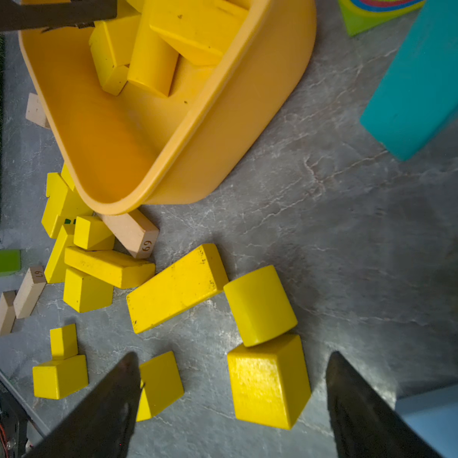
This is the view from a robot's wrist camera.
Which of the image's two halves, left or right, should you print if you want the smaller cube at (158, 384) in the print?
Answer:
left
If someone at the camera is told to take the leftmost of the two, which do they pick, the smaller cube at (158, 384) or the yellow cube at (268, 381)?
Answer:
the smaller cube
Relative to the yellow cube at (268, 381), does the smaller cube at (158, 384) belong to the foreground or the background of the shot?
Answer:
the background
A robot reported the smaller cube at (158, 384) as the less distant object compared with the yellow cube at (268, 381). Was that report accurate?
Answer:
no
